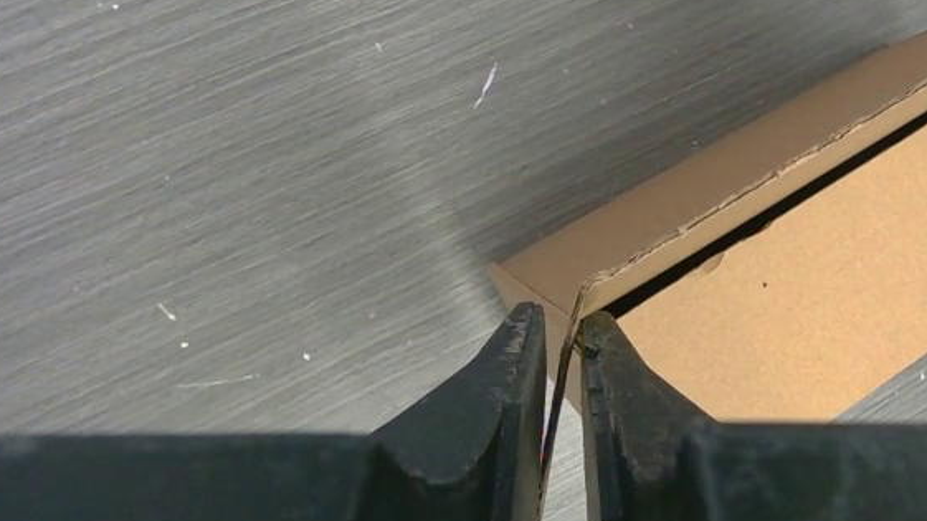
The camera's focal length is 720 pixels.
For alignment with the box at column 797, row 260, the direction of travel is right.
